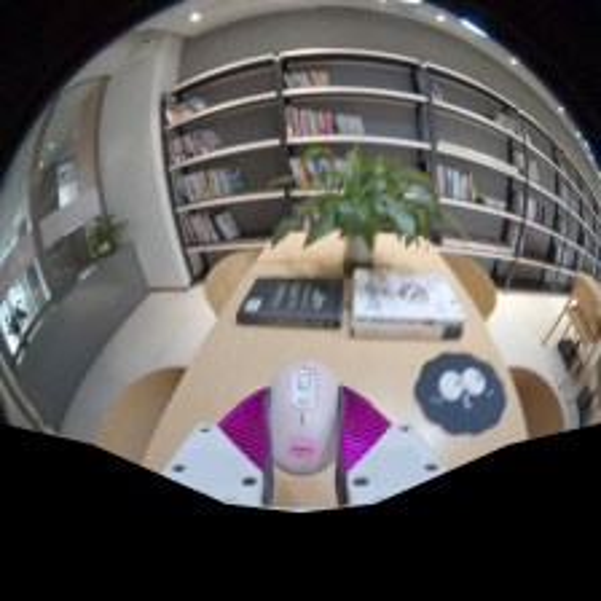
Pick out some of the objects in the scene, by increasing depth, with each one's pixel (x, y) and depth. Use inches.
- black mouse pad: [457, 393], 13.3 in
- wooden chair: [127, 427], 14.5 in
- green potted plant: [366, 199], 19.3 in
- white book: [379, 301], 19.8 in
- black book: [269, 301], 22.5 in
- wooden chair: [476, 283], 28.7 in
- wooden chair: [218, 285], 33.4 in
- white book: [226, 224], 80.4 in

